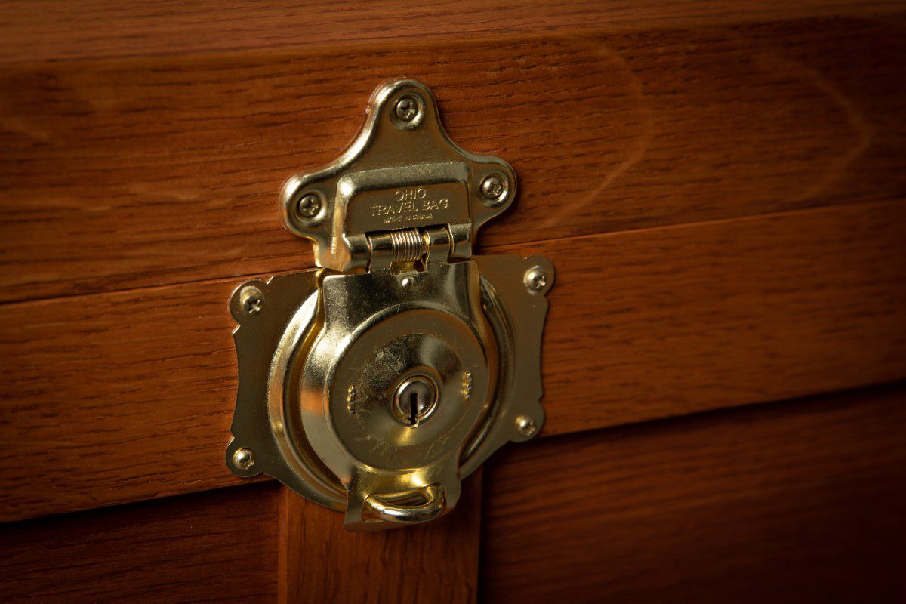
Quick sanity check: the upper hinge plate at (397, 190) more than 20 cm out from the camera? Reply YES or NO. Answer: YES
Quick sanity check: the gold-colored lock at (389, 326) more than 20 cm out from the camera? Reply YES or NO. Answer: YES
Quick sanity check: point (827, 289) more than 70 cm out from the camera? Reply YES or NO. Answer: NO
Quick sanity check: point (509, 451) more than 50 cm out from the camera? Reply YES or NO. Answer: NO
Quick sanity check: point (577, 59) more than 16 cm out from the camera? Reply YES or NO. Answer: YES
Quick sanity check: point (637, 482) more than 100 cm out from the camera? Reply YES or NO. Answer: NO
